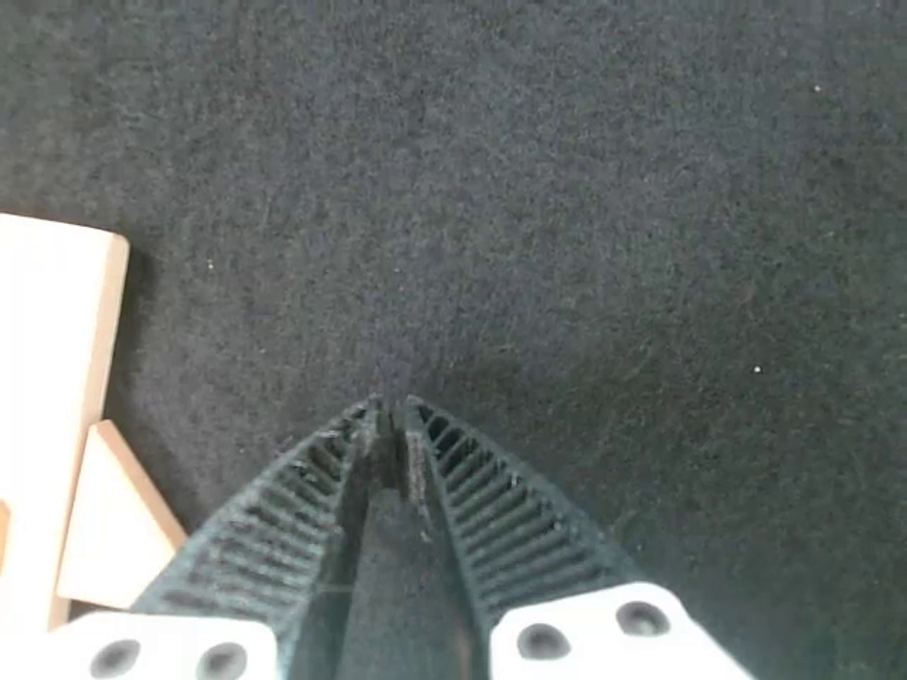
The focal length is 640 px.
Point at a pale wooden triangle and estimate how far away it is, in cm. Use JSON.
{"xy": [114, 523], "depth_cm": 13.0}
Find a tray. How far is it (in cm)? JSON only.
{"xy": [51, 354], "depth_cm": 13.0}
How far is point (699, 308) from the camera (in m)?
0.139
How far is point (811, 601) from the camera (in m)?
0.138
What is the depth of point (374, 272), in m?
0.138
